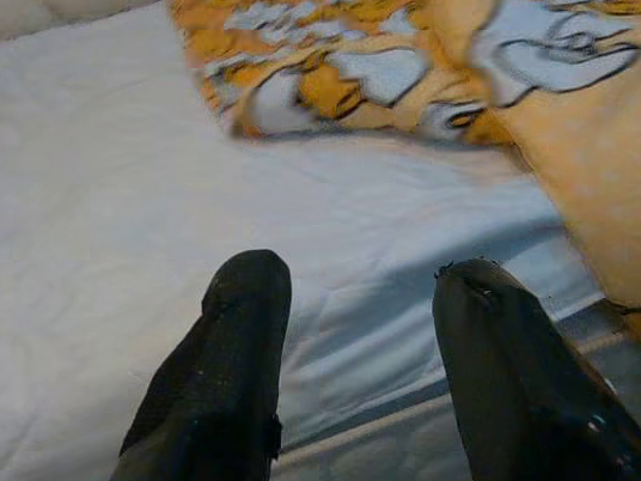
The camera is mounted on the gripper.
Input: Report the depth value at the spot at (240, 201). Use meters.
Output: 0.472 meters.
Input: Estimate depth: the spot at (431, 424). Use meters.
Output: 0.403 meters.
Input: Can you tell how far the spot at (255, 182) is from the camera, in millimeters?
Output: 494 millimeters.
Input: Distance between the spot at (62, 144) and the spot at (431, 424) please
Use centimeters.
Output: 54.9 centimeters.
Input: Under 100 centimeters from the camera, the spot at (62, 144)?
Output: Yes.
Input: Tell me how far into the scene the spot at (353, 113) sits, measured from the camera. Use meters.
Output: 0.507 meters.
